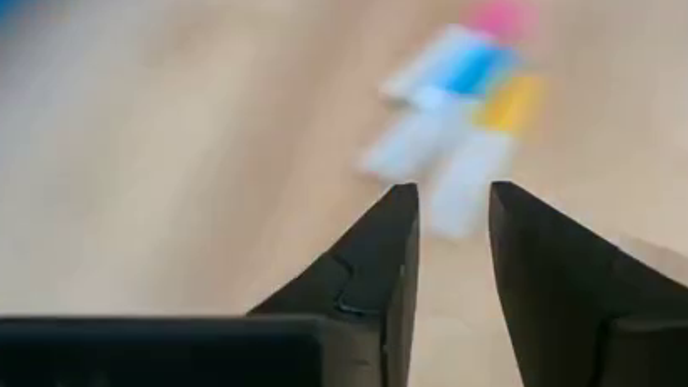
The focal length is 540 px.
breadth of the yellow cap at column 503, row 116 (centimetres): 1.8
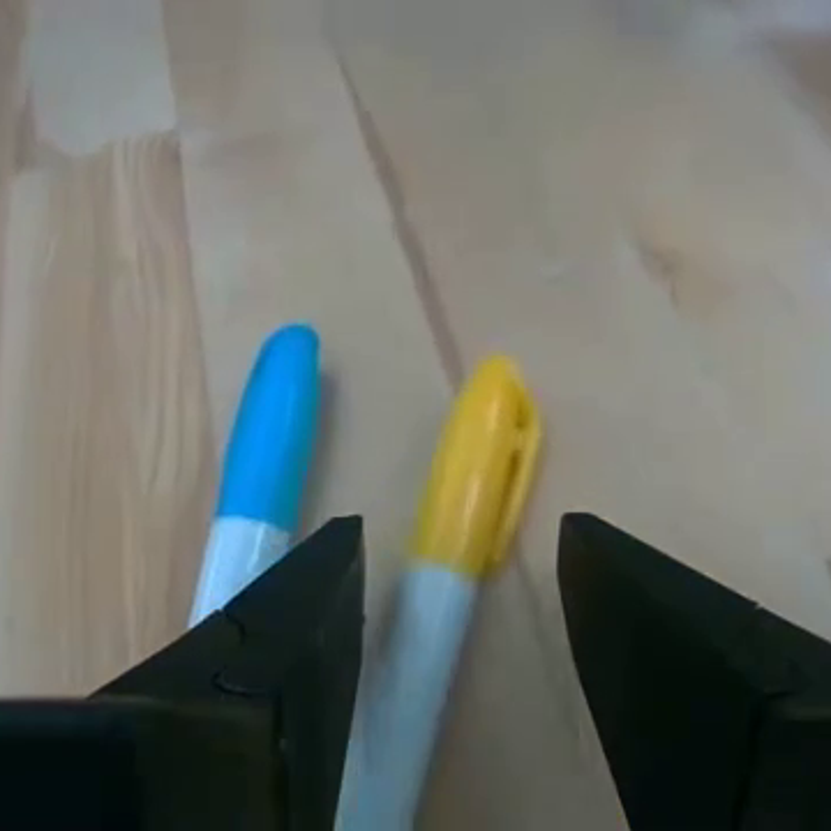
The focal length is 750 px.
breadth of the blue cap at column 268, row 458 (centimetres): 1.3
